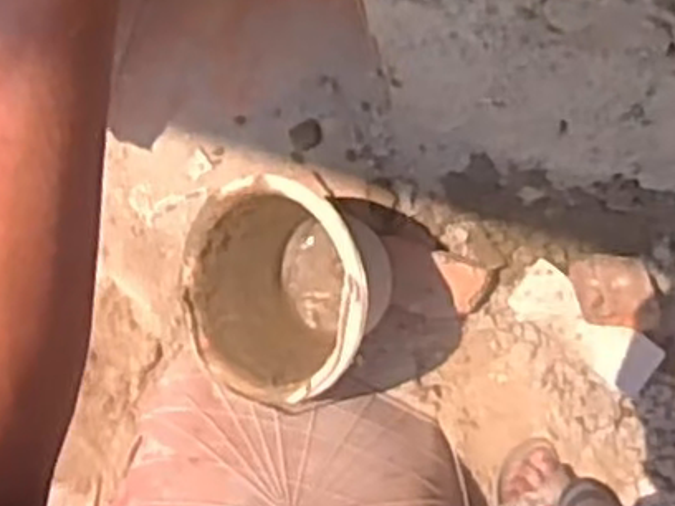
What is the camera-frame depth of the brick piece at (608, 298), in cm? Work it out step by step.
Edges: (574, 289), (657, 289)
Actual size parallel to the image plane ≈ 10.7 cm
Apparent size = 657 - 574 = 83 px
Focal length ≈ 1060 px
Distance = focal length × actual size / apparent size = 1060 × 10.7 / 83 = 136.7 cm
